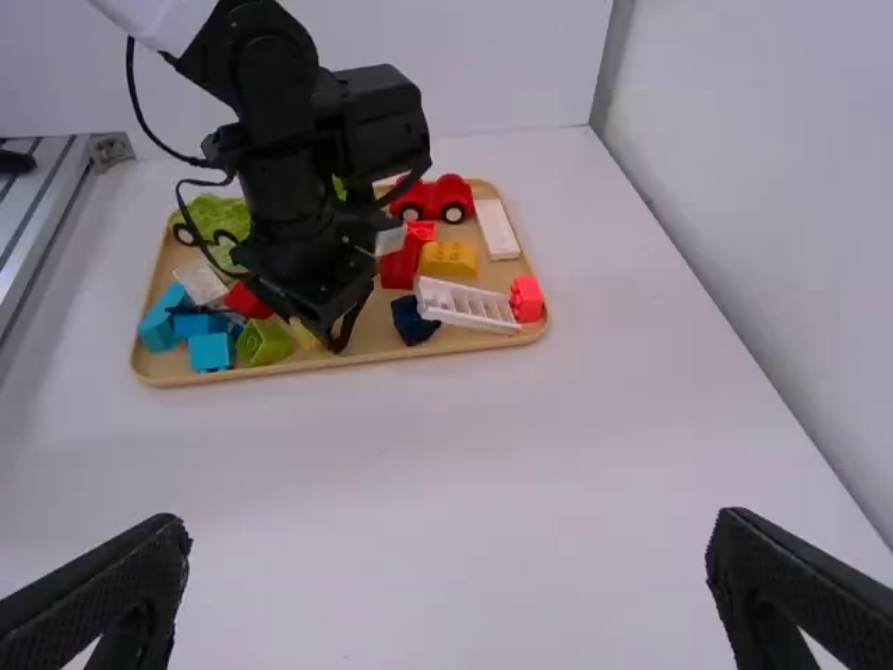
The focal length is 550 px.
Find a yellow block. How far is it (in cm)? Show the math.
Location: (447, 257)
Edge pixels: (421, 256), (478, 261)
Size in pixels = √((478 - 421)² + (261 - 256)²) = 57 px
Physical size ≈ 5.8 cm
Distance = focal length · physical size / size in pixels = 550 · 5.8 / 57 = 56.0 cm
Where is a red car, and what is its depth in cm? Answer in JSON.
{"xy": [434, 200], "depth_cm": 61.6}
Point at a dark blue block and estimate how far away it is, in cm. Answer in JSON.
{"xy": [412, 321], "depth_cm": 47.8}
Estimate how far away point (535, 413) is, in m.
0.459
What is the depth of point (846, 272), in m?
0.427
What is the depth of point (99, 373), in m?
0.478
